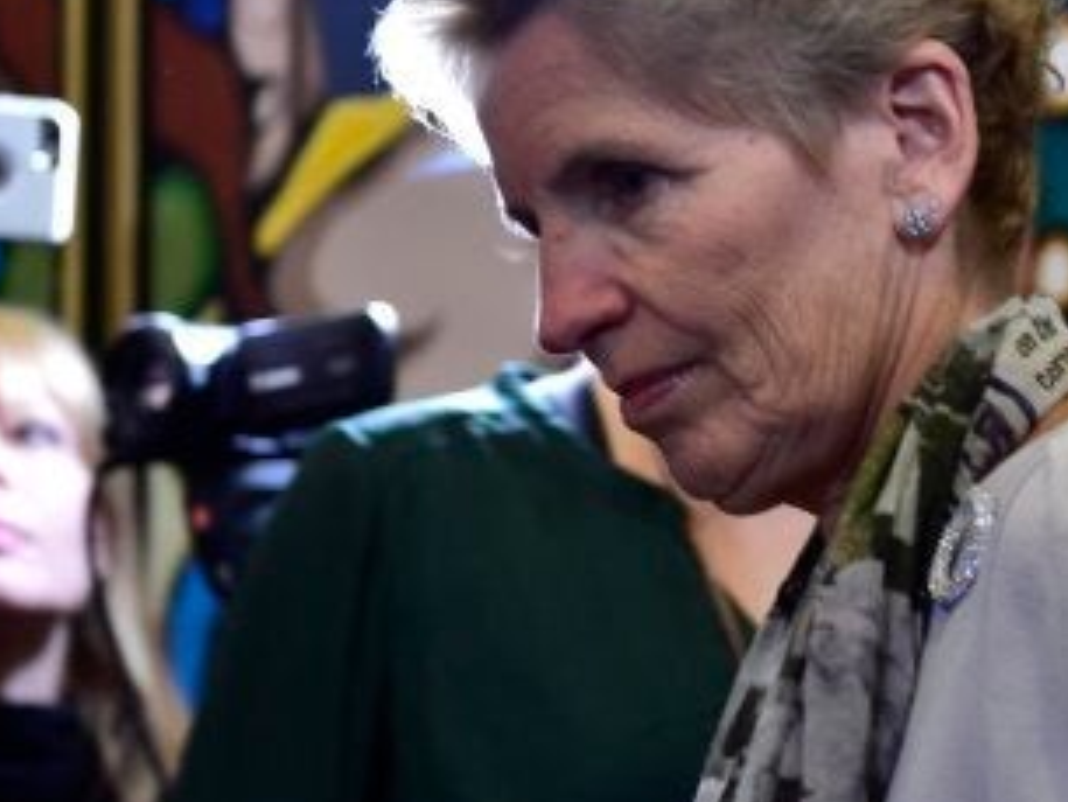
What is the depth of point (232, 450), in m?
2.410
